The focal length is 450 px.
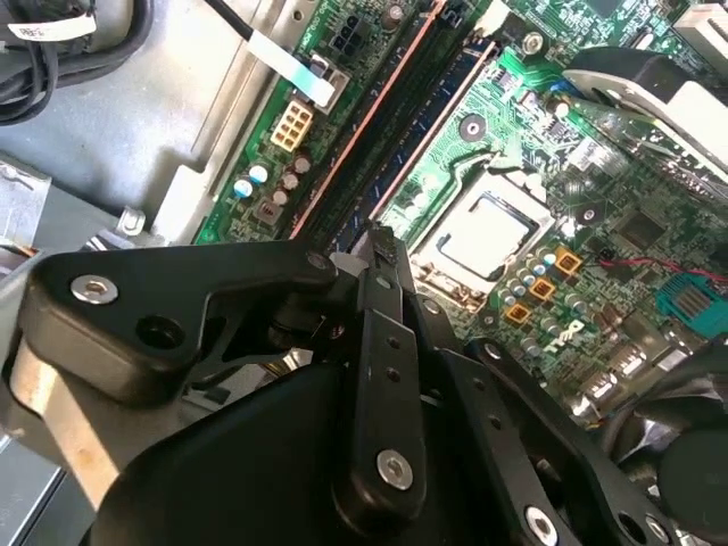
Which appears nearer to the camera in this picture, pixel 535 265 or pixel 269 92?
pixel 269 92

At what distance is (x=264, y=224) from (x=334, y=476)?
6.54 inches

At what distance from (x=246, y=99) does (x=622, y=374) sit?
0.831 ft

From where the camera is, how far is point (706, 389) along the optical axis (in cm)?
19.1

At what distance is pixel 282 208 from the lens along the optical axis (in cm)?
20.5

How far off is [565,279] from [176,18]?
0.731ft

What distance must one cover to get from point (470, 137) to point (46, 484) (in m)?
0.213

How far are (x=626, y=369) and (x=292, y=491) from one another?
0.850 ft

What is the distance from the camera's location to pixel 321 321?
11.3 centimetres

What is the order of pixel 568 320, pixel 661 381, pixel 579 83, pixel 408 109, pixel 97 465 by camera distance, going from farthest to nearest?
pixel 568 320 > pixel 661 381 > pixel 408 109 > pixel 579 83 > pixel 97 465

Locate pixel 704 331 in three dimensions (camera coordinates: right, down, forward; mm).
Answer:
(166, 29, 216)

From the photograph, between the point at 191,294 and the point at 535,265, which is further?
the point at 535,265

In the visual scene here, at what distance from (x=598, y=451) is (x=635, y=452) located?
14.2 centimetres

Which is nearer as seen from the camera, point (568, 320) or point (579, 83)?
point (579, 83)

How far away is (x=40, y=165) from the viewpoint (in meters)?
0.216

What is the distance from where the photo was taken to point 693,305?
0.227 m

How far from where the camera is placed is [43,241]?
0.184m

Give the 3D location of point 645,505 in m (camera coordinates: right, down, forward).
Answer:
(0.053, 0.043, 0.083)

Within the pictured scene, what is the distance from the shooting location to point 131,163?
0.217 m

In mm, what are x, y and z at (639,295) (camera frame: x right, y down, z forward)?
(153, 13, 246)

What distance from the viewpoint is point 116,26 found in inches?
7.28

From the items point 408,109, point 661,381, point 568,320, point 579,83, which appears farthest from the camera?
point 568,320

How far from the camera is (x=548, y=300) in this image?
0.806ft
